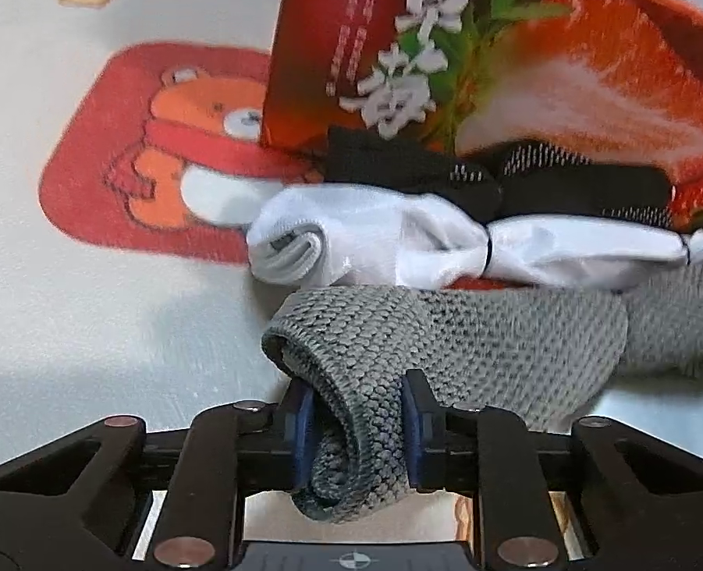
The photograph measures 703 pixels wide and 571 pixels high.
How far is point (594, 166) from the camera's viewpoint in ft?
0.871

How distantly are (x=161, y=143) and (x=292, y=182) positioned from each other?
0.067 m

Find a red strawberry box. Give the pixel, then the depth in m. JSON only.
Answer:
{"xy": [523, 44], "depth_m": 0.230}

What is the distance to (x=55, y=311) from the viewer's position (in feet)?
0.618

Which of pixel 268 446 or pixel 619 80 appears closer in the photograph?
pixel 268 446

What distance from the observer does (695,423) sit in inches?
8.62

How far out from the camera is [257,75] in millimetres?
325

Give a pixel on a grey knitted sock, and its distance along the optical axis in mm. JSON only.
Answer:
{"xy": [484, 338], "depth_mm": 165}

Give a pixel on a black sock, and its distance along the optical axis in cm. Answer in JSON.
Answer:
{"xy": [445, 175], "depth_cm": 24.2}

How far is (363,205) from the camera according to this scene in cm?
20.9

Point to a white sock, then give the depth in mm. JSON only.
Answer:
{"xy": [406, 246], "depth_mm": 212}

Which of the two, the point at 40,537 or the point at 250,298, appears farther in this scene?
the point at 250,298

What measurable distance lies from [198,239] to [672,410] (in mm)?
212

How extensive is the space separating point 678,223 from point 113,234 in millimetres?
304

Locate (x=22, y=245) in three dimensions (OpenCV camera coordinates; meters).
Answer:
(-0.129, -0.014, 0.203)

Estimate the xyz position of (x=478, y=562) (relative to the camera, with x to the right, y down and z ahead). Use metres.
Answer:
(0.015, 0.033, 0.063)

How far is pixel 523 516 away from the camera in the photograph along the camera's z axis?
0.070 meters

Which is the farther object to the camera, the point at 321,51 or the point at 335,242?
the point at 321,51

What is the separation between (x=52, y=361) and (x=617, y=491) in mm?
171

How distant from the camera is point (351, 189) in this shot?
0.702ft

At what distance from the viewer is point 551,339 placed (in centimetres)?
17.7
